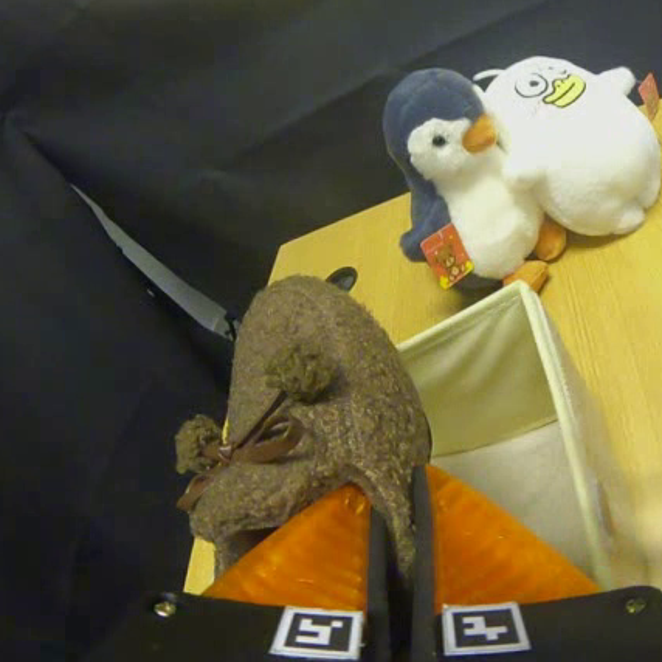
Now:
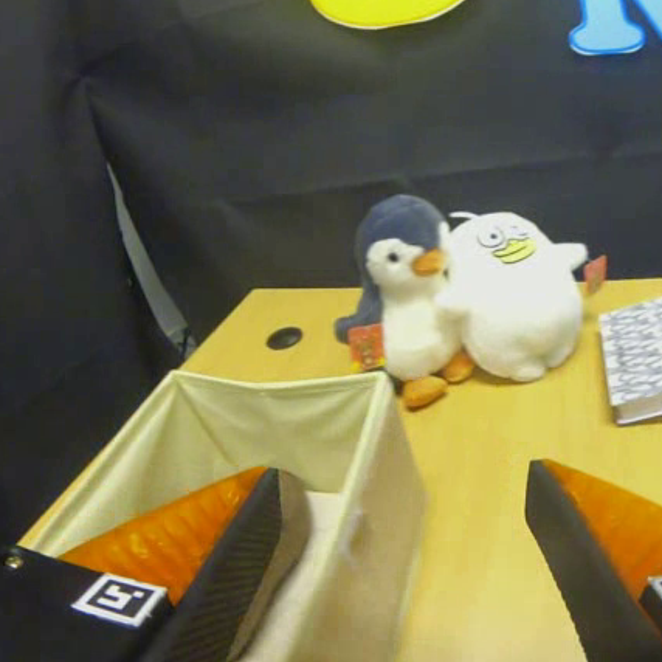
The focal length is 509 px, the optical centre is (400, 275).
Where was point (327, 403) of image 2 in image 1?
[468, 342]
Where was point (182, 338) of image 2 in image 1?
[227, 326]
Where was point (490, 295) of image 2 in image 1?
[557, 148]
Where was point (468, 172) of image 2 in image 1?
[458, 40]
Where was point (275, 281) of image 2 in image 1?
[300, 229]
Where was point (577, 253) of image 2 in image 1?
[623, 77]
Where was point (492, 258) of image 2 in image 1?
[543, 107]
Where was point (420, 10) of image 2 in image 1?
out of view
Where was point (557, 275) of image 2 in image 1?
[616, 104]
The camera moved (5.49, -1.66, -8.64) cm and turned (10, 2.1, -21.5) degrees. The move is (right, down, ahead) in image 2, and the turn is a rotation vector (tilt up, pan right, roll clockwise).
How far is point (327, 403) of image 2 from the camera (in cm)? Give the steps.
In image 1: (468, 342)
Lens distortion: too large to triangulate
Estimated depth ≈ 34.6 cm
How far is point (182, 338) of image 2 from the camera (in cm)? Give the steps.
In image 1: (227, 326)
Lens distortion: too large to triangulate
Estimated depth ≈ 113.5 cm
